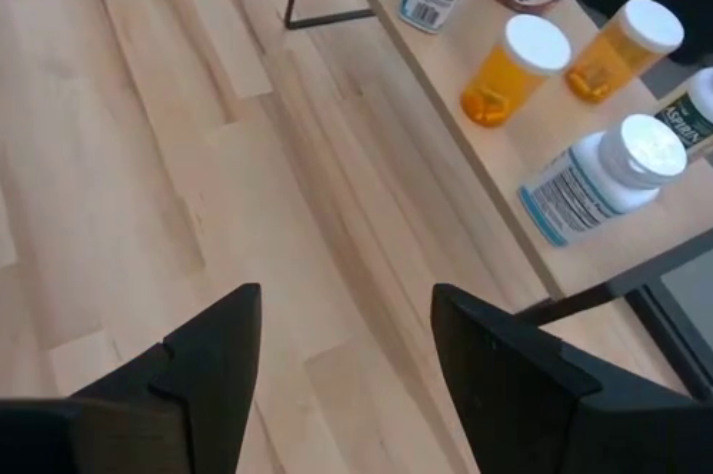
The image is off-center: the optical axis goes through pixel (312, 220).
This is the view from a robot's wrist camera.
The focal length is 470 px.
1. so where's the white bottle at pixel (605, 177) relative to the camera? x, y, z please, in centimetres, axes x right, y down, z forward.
(16.5, -2.4, 25.6)
